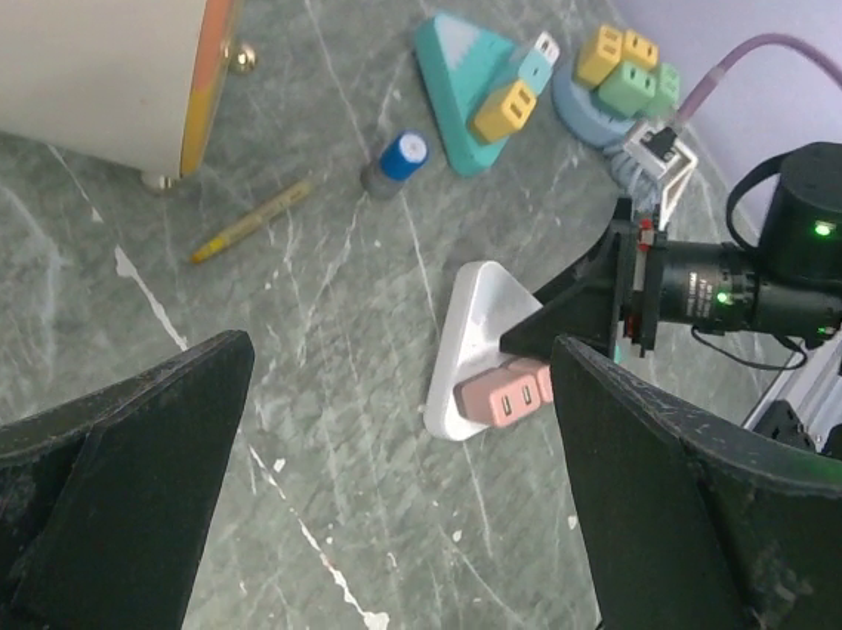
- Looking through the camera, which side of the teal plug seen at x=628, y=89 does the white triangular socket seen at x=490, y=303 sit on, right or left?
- left
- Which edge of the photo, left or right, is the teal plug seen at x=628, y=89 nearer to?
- right
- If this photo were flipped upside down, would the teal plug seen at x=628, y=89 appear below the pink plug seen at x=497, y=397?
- yes
